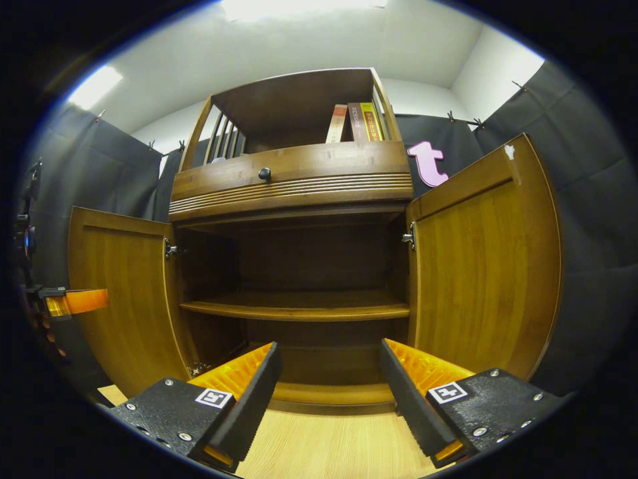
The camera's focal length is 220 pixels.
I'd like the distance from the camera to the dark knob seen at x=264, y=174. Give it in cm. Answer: ~39.6 centimeters.
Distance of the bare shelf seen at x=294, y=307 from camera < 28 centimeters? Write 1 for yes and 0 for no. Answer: 0
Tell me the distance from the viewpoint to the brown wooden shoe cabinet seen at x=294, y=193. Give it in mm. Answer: ~395 millimeters.
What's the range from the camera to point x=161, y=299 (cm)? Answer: ~36.2 centimeters.
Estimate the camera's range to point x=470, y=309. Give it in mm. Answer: ~184 millimeters.
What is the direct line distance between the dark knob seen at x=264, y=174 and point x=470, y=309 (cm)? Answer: ~42.1 centimeters.
